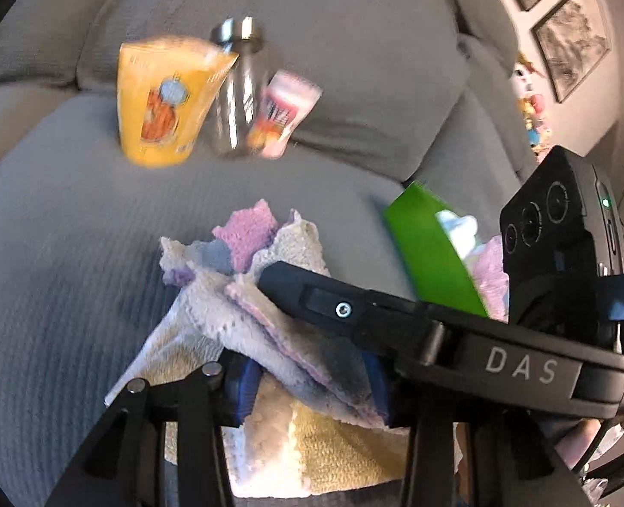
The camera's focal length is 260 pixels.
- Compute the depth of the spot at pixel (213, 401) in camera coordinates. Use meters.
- 0.065 m
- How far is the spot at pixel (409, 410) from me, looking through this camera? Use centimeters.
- 6.2 cm
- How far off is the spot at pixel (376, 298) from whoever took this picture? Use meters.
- 0.074 m
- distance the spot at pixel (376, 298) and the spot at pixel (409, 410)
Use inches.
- 1.4 in
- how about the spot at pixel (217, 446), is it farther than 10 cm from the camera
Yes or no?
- No
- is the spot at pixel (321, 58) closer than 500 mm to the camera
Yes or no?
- Yes
